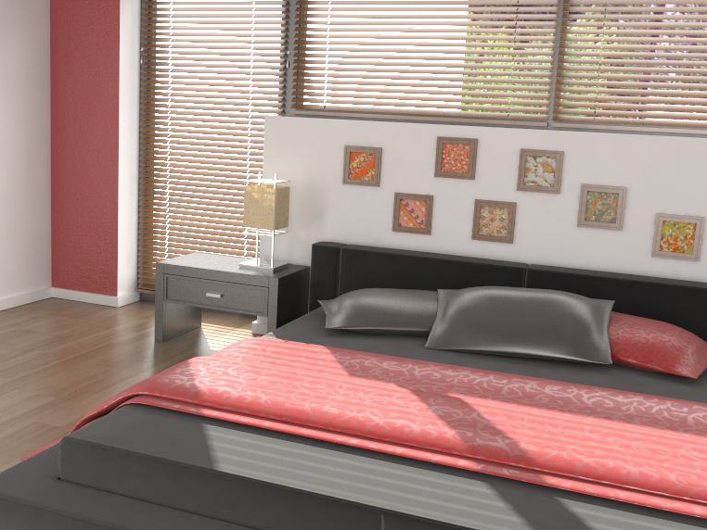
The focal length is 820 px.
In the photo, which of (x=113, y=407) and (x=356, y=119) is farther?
(x=356, y=119)

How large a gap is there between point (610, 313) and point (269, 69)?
7.88 ft

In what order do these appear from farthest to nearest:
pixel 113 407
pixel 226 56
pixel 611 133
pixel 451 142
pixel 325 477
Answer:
pixel 226 56, pixel 451 142, pixel 611 133, pixel 113 407, pixel 325 477

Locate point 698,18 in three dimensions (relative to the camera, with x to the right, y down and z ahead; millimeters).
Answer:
(1596, -1146, 3861)

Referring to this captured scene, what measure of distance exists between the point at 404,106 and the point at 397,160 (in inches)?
15.4

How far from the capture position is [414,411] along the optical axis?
244cm

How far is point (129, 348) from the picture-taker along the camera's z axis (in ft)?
13.6

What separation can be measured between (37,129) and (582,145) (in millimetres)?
3139

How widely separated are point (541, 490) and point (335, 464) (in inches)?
20.6

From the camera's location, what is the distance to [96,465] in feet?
7.17

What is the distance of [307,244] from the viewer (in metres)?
4.40

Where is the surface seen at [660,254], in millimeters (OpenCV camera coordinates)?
(1396, -49, 3798)

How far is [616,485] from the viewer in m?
2.07

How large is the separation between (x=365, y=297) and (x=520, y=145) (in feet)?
3.61

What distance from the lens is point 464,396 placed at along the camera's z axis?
8.78 ft

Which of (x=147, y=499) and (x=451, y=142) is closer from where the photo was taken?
(x=147, y=499)

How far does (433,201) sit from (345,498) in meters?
2.38

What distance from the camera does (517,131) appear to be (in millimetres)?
3939

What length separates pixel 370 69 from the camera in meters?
4.43

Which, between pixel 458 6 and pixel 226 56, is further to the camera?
pixel 226 56

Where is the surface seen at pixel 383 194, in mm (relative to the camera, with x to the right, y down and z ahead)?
(153, -363, 4212)

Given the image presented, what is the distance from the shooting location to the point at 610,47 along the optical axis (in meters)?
4.00

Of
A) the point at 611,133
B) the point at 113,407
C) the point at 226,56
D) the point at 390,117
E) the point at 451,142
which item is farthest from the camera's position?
the point at 226,56
